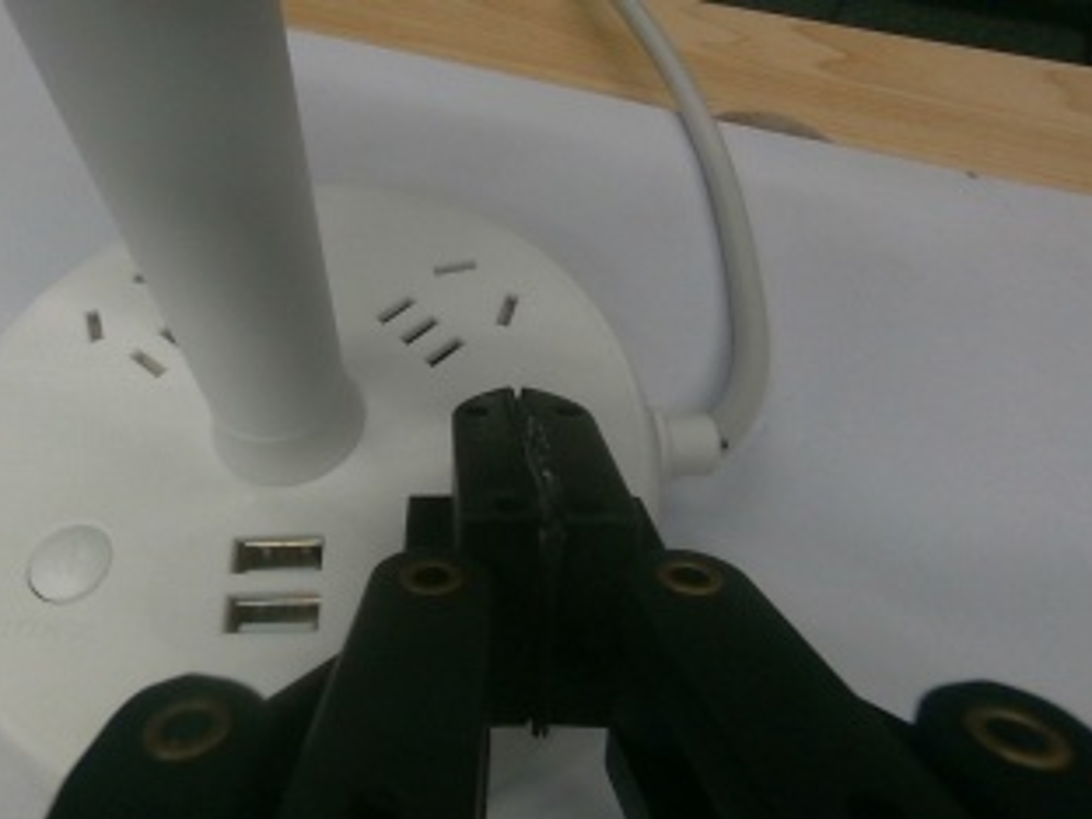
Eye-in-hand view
- Would you mind estimating how wide the round button is?
- 12 millimeters
- Which is the closer of the two, the round button or the wooden strip?
- the round button
- Give me the range from the camera to the stem.
- 76 millimeters
